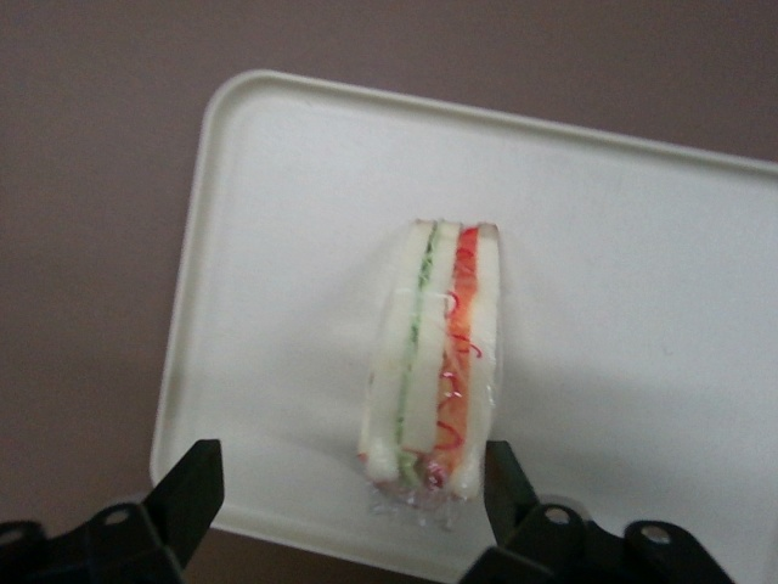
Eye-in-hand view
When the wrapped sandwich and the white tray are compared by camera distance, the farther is the white tray.
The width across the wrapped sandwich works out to 50 millimeters.
